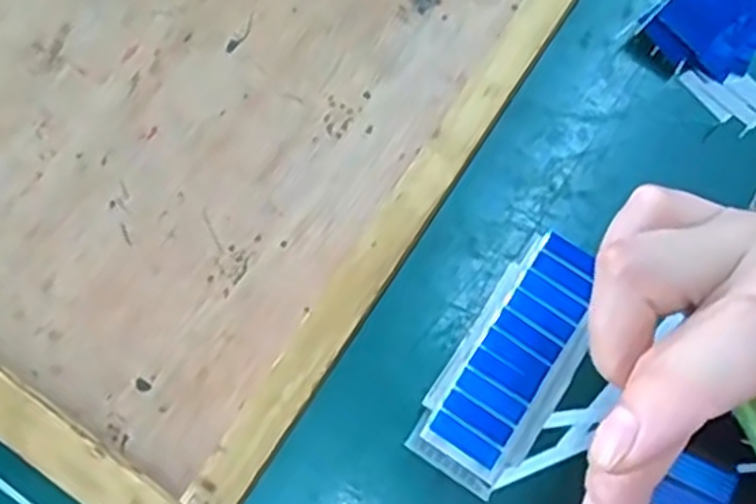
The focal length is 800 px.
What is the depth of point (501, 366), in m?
0.288
